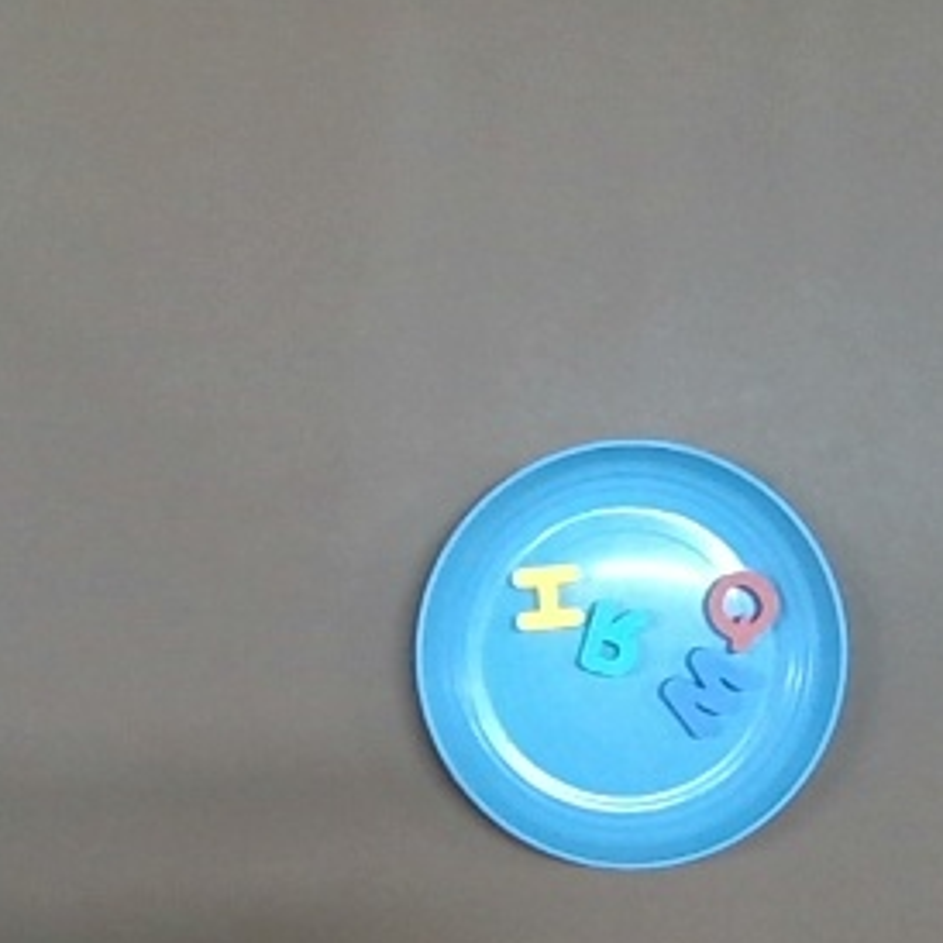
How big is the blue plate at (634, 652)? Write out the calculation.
Physical span ≈ 19.7 cm
Edge pixels: (418, 653), (844, 653)
Span in the image = 844 - 418 = 426 px
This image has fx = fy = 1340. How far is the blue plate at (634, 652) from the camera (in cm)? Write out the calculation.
Depth = focal length · physical span / span in the image = 1340 · 19.7 / 426 = 62.0 cm
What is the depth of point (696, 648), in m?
0.628
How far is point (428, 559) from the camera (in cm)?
63.5
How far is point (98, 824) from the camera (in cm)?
64.0
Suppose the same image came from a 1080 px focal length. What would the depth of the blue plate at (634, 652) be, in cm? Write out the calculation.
Depth = focal length · physical span / span in the image = 1080 · 19.7 / 426 = 49.9 cm
